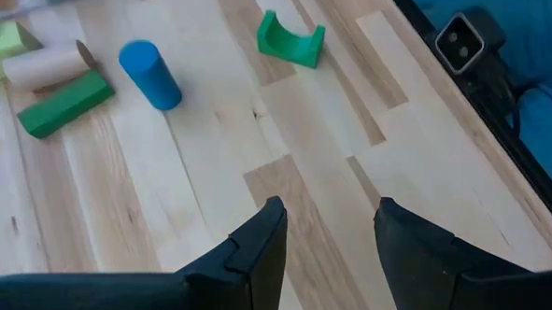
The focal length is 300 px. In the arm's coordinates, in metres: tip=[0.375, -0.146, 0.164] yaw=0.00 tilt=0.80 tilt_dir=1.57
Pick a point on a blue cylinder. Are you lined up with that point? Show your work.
Blue cylinder: pixel (140, 59)
Where the gripper would land if lowered vertically: (315, 265)
Gap right in the image ≈ -0.132 m
Gap up in the image ≈ 0.138 m
Image right, in the arm's axes = (cos(yaw), sin(yaw)) = (cos(0.00), sin(0.00)) = (1.000, 0.000)
Image up, in the arm's axes = (-sin(yaw), cos(yaw)) = (0.000, 1.000)
Move = gap right × image right + gap up × image up = -0.132 × (1.000, 0.000) + 0.138 × (0.000, 1.000) = (-0.132, 0.138) m
Target = tip + move = (0.375, -0.146) + (-0.132, 0.138) = (0.243, -0.008) m
Length of the move = √((-0.132)² + 0.138²) = 0.191 m
Lined up (within 0.02 m)? 0.191 ≥ 0.02, so no
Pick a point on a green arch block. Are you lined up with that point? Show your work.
Green arch block: pixel (295, 48)
Where the gripper would land if lowered vertically: (315, 265)
Gap right in the image ≈ -0.016 m
Gap up in the image ≈ 0.200 m
Image right, in the arm's axes = (cos(yaw), sin(yaw)) = (cos(0.00), sin(0.00)) = (1.000, 0.000)
Image up, in the arm's axes = (-sin(yaw), cos(yaw)) = (0.000, 1.000)
Move = gap right × image right + gap up × image up = -0.016 × (1.000, 0.000) + 0.200 × (0.000, 1.000) = (-0.016, 0.200) m
Target = tip + move = (0.375, -0.146) + (-0.016, 0.200) = (0.359, 0.054) m
Length of the move = √((-0.016)² + 0.200²) = 0.201 m
Lined up (within 0.02 m)? 0.201 ≥ 0.02, so no
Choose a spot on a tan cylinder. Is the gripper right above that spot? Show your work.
Tan cylinder: pixel (42, 68)
Where the gripper would land if lowered vertically: (315, 265)
Gap right in the image ≈ -0.237 m
Gap up in the image ≈ 0.157 m
Image right, in the arm's axes = (cos(yaw), sin(yaw)) = (cos(0.00), sin(0.00)) = (1.000, 0.000)
Image up, in the arm's axes = (-sin(yaw), cos(yaw)) = (0.000, 1.000)
Move = gap right × image right + gap up × image up = -0.237 × (1.000, 0.000) + 0.157 × (0.000, 1.000) = (-0.237, 0.157) m
Target = tip + move = (0.375, -0.146) + (-0.237, 0.157) = (0.138, 0.011) m
Length of the move = √((-0.237)² + 0.157²) = 0.284 m
Lined up (within 0.02 m)? 0.284 ≥ 0.02, so no
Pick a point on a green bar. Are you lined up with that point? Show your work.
Green bar: pixel (44, 117)
Where the gripper would land if lowered vertically: (315, 265)
Gap right in the image ≈ -0.233 m
Gap up in the image ≈ 0.117 m
Image right, in the arm's axes = (cos(yaw), sin(yaw)) = (cos(0.00), sin(0.00)) = (1.000, 0.000)
Image up, in the arm's axes = (-sin(yaw), cos(yaw)) = (0.000, 1.000)
Move = gap right × image right + gap up × image up = -0.233 × (1.000, 0.000) + 0.117 × (0.000, 1.000) = (-0.233, 0.117) m
Target = tip + move = (0.375, -0.146) + (-0.233, 0.117) = (0.142, -0.029) m
Length of the move = √((-0.233)² + 0.117²) = 0.261 m
Lined up (within 0.02 m)? 0.261 ≥ 0.02, so no
